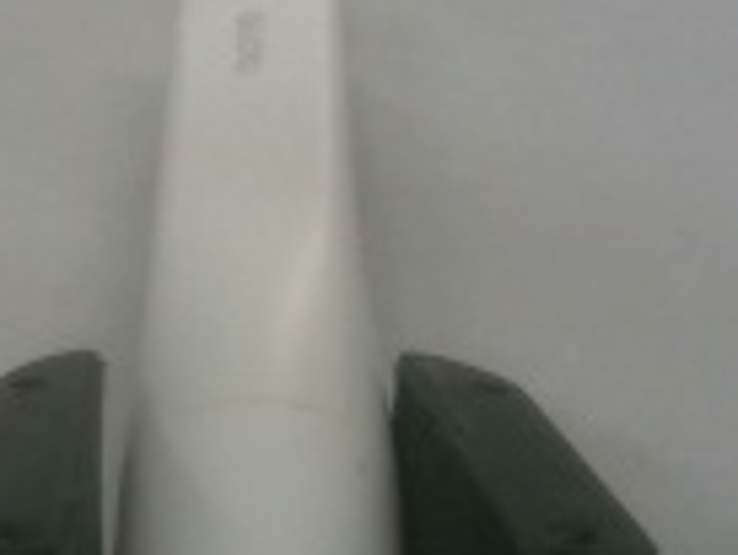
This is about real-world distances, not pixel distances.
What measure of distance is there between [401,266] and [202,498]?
0.231ft

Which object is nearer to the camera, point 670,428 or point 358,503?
point 358,503

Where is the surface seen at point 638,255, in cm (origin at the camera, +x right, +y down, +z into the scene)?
(3.1, -0.2, 14.6)

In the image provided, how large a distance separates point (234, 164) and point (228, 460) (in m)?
0.03

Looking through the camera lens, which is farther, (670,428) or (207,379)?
(670,428)

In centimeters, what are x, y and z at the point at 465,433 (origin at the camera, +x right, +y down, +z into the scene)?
(0.6, 1.1, 8.2)

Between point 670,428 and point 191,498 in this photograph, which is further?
point 670,428

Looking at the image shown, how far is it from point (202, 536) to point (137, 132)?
0.288 feet

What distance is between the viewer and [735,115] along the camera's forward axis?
0.527 ft

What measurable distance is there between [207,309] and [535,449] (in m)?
0.03

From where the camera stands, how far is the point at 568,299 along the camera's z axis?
0.467 feet

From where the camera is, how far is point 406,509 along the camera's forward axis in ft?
0.28

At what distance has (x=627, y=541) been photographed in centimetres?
7.2

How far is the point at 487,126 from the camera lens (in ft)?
0.51

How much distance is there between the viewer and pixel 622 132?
0.16 meters

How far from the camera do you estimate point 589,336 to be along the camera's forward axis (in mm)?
140

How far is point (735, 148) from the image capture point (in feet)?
0.52

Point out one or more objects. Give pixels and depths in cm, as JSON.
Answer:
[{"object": "tube", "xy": [255, 180], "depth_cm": 9.5}]
